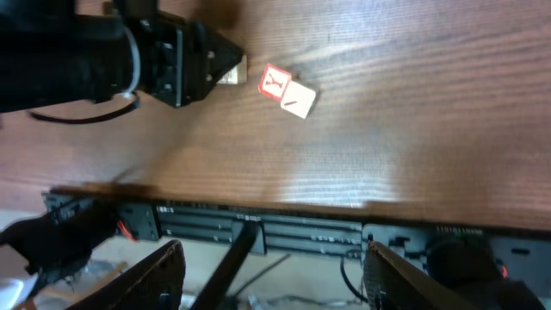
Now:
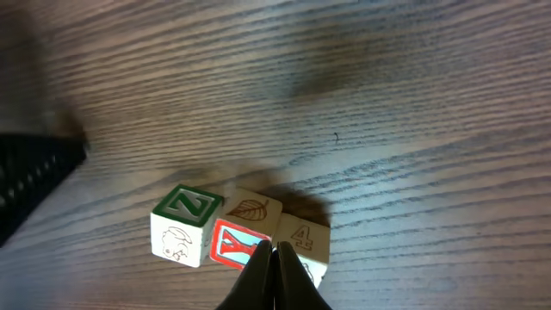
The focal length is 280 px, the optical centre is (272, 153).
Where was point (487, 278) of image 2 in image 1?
[394, 125]
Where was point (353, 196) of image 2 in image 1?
[333, 72]
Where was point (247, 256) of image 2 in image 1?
[278, 88]
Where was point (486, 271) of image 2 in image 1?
[394, 120]
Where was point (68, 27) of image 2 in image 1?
out of view
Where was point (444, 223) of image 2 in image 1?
[375, 89]
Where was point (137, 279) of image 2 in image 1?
[202, 128]
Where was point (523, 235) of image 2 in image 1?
[410, 97]
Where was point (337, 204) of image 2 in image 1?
[324, 76]
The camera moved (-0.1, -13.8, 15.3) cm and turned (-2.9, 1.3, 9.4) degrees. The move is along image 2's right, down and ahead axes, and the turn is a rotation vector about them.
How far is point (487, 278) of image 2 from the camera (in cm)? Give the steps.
In image 1: (394, 125)
Lens distortion: small
Without the rotation = (394, 125) rotated by (2.9, -1.3, -9.4) degrees = (380, 92)
Disparity in y = 92 - 278 = -186 px
Pixels from centre = 92 - 153 = -61 px
Depth = (focal length * move down - pixels from centre * move ahead) / disparity = (280 * (-13.8) - (-61) * 15.3) / (-186) = (-3864 - (-933.3)) / (-186) = -2930.7 / (-186) = 15.8 cm
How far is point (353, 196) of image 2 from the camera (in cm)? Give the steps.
In image 1: (333, 72)
Lens distortion: small
Without the rotation = (333, 72) rotated by (2.9, -1.3, -9.4) degrees = (312, 48)
Disparity in y = 48 - 196 = -148 px
Pixels from centre = 48 - 153 = -105 px
Depth = (focal length * move down - pixels from centre * move ahead) / disparity = (280 * (-13.8) - (-105) * 15.3) / (-148) = (-3864 - (-1606.5)) / (-148) = -2257.5 / (-148) = 15.3 cm
